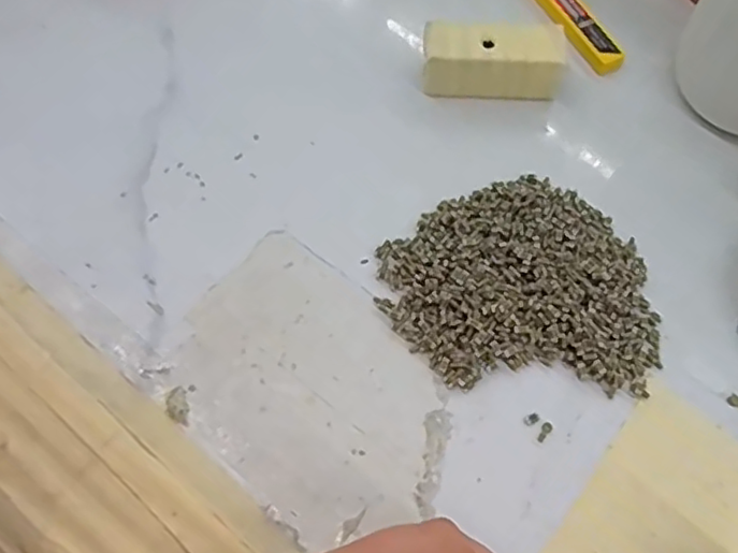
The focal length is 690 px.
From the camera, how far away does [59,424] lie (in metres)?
0.259

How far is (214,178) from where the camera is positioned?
0.316m

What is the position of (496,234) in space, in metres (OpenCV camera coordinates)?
(0.055, -0.018, 0.289)

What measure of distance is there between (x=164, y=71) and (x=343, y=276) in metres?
0.142

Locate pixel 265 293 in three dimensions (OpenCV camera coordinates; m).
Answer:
(-0.042, 0.007, 0.288)

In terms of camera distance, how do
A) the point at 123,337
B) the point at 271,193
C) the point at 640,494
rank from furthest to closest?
the point at 271,193 → the point at 123,337 → the point at 640,494

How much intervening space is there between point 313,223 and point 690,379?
170mm

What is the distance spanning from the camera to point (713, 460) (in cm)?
25.1

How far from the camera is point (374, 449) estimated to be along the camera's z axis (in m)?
0.258

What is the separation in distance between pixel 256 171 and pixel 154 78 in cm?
7.4

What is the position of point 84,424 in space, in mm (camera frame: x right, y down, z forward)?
(-102, 53, 260)

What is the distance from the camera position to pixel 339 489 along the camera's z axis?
25.2cm

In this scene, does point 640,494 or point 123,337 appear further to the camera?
point 123,337

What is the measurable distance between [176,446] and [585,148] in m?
0.220

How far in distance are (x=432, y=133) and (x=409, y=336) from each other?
4.13 inches

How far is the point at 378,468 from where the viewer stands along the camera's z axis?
0.254 metres

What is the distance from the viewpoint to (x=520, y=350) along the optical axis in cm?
26.8

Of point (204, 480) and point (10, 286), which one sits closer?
point (204, 480)

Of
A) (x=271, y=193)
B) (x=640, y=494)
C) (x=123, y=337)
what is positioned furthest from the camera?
(x=271, y=193)

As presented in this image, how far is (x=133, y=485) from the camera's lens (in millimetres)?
248

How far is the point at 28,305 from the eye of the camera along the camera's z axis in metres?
0.289

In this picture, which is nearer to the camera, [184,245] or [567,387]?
[567,387]

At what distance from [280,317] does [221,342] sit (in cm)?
2.4
